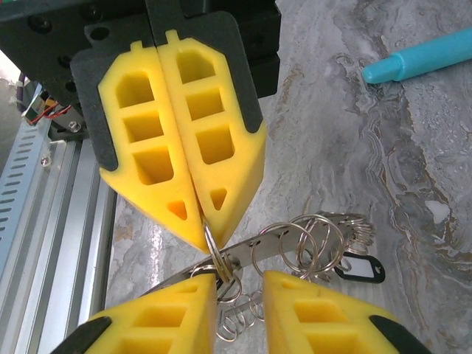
In the wrist camera image, does the gripper need to move up or down to point straight at the teal pen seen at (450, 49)? Answer in a sentence. Answer: In the wrist camera frame, the gripper points at the teal pen by going up.
Do I correct left or right to get aligned with the teal pen? Answer in a sentence. Answer: The side of the gripper that the teal pen is on is the right.
Suppose you drive the end effector forward by 20cm. Would you still come up short of the teal pen? True or false? Answer: true
